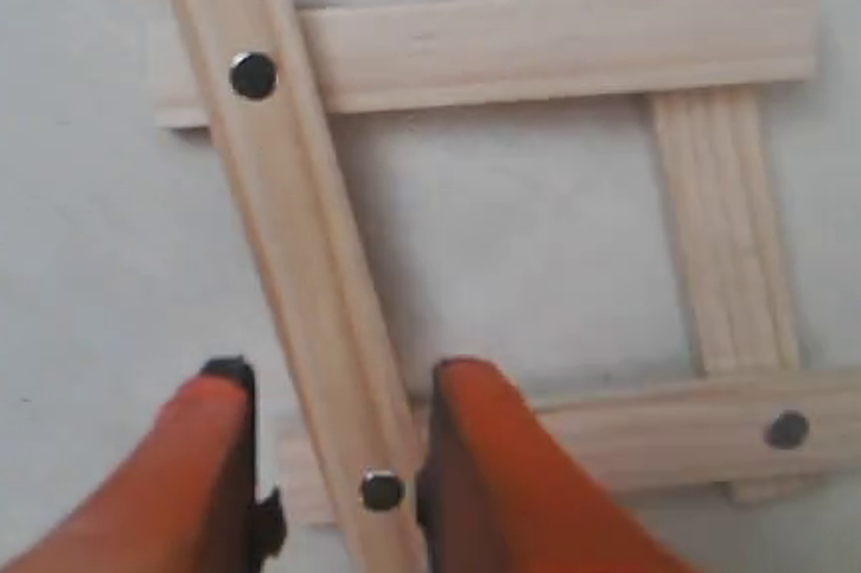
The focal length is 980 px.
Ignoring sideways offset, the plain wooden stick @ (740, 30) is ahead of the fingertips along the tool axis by 5.7 centimeters.
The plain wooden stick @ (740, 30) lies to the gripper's right.
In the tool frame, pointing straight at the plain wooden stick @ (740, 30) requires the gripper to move up.
